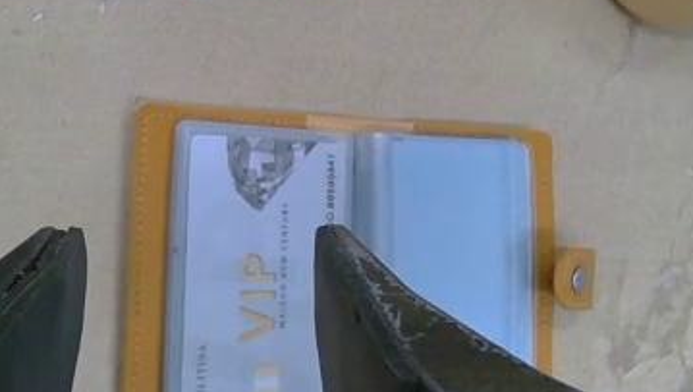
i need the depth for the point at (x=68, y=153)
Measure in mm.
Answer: Around 240 millimeters.
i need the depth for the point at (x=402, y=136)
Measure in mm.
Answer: Around 286 millimeters.
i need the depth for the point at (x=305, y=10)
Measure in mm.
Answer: Around 278 millimeters.
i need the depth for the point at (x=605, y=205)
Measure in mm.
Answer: Around 342 millimeters.
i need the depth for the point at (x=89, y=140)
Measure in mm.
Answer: Around 243 millimeters.
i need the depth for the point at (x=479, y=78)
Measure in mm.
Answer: Around 314 millimeters.
